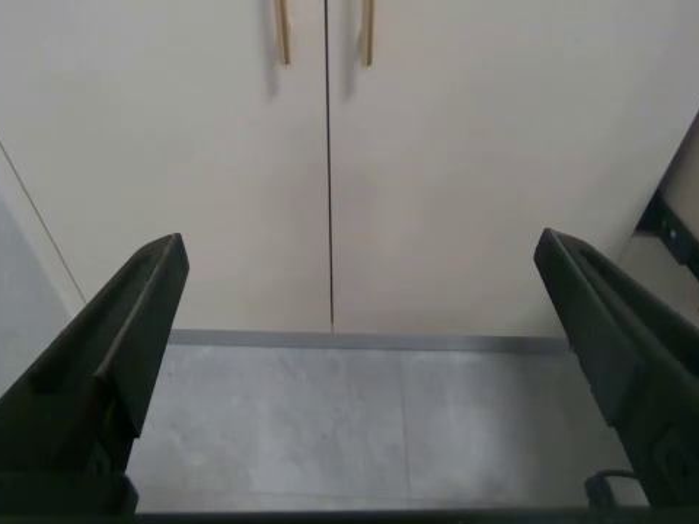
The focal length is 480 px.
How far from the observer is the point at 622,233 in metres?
0.580

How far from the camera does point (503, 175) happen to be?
52.8 centimetres

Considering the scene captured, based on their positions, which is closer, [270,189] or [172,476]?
[270,189]

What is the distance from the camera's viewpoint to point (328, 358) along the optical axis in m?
0.817

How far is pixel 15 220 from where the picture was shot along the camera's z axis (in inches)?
22.54

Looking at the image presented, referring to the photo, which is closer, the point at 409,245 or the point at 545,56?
the point at 545,56

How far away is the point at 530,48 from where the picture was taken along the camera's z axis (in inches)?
17.13

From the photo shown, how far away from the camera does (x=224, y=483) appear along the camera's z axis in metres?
0.658

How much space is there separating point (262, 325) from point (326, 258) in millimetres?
172

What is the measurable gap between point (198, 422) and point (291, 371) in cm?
16.9

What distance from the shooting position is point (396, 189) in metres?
0.545

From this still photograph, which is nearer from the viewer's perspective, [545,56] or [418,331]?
[545,56]

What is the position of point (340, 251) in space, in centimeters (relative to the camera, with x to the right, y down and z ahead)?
(-1.3, -1.3, 61.2)

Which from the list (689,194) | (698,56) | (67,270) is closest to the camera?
(698,56)

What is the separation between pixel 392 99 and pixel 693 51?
0.271m

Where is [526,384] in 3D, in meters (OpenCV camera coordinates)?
(0.287, 0.201, 0.777)

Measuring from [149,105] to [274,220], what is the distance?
0.188 metres

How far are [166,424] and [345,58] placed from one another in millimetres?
594

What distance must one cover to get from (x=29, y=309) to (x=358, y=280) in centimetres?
44.1

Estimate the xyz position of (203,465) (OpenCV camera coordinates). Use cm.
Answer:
(-21.4, 29.8, 67.6)

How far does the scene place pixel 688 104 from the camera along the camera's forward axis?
1.533 feet

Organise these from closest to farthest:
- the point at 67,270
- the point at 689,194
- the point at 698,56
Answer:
the point at 698,56 → the point at 689,194 → the point at 67,270

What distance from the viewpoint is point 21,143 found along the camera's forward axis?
501 millimetres
